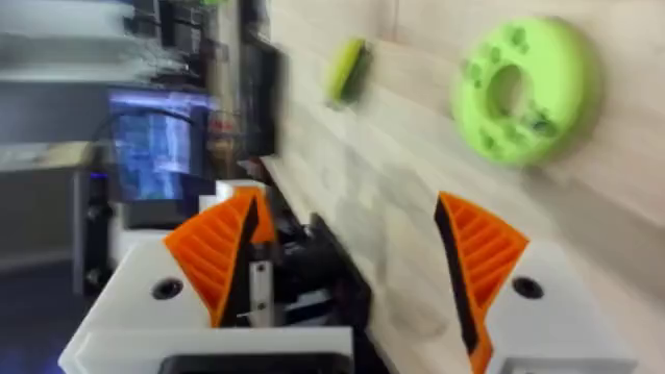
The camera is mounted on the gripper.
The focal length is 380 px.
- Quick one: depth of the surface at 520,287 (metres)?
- It's about 0.113 metres away.
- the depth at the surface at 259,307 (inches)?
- 15.7 inches or so.
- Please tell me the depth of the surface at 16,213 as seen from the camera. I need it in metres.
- Approximately 2.242 metres.
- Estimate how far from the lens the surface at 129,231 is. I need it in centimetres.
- The camera is 38.5 centimetres from the surface at 129,231.
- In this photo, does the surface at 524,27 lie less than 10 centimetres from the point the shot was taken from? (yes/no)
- no
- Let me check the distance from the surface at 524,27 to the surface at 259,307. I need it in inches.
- Just about 13.4 inches.
